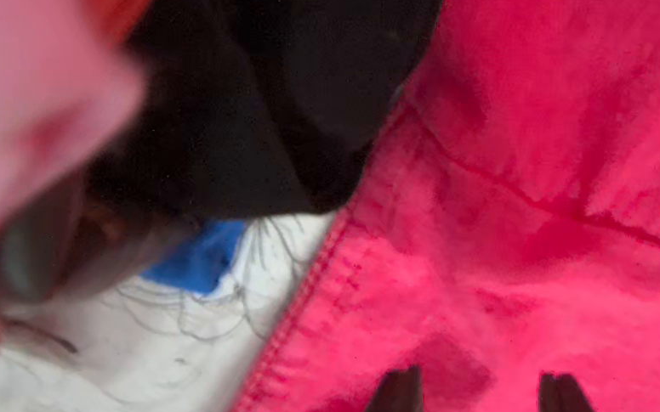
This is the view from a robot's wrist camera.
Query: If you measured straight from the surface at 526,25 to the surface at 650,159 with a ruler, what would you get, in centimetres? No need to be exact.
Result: 4 centimetres.
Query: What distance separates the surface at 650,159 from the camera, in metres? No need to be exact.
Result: 0.10 metres.
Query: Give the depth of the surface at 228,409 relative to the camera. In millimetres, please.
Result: 146 millimetres.
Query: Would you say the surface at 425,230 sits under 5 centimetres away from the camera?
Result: No.
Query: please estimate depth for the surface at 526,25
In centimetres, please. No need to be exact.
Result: 10 centimetres.
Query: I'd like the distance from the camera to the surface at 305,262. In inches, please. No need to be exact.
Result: 5 inches.
